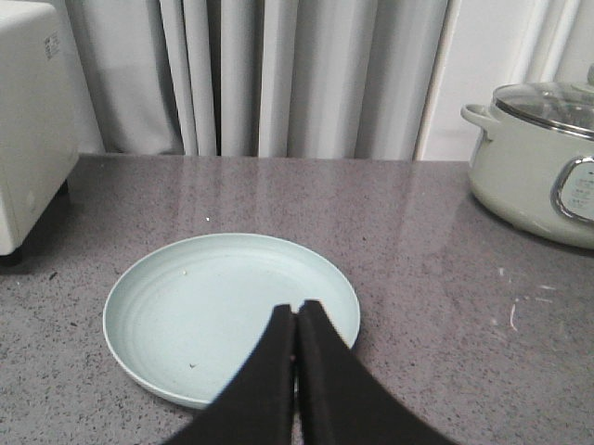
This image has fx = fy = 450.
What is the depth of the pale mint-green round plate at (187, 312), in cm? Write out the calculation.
Physical size ≈ 19.7 cm
Edges: (114, 355), (333, 265)
Size in the image = √((333 − 114)² + (355 − 265)²) = 237 px
Distance = focal length × physical size ÷ size in the image = 450 × 19.7 ÷ 237 = 37.4 cm
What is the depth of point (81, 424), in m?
0.292
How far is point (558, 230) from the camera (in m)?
0.525
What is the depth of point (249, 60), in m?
0.674
